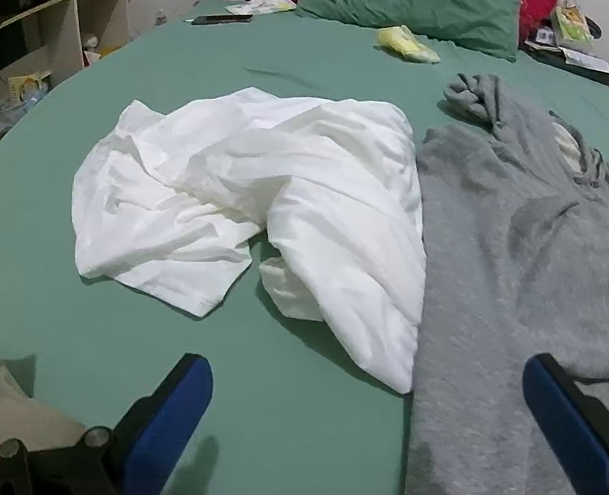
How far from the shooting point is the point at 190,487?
0.16m

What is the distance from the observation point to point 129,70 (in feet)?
1.90

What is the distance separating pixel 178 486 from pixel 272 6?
45.73 inches

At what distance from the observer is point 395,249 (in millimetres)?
229

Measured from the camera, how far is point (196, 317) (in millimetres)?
240

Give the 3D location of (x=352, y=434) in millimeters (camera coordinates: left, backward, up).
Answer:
(-24, -189, -106)

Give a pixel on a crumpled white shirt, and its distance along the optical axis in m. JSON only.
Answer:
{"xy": [250, 189], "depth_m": 0.259}

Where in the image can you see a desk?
(39,2)

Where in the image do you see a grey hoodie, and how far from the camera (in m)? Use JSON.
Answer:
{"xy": [538, 261], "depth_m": 0.283}

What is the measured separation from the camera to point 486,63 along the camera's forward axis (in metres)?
0.73

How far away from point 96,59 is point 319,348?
1707mm

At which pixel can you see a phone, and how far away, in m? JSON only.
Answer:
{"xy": [221, 19], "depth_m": 0.836}

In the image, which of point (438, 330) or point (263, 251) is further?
point (263, 251)

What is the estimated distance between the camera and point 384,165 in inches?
10.20

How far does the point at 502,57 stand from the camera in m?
0.79

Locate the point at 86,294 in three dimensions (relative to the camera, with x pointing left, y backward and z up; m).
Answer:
(0.169, -0.247, -0.034)

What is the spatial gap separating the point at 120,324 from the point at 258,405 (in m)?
0.11

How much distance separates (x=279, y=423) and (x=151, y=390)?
0.08m

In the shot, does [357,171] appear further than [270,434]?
Yes

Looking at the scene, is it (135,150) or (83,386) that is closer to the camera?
(83,386)

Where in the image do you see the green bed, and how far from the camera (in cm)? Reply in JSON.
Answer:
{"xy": [279, 441], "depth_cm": 18.5}

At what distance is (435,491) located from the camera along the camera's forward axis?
154 millimetres
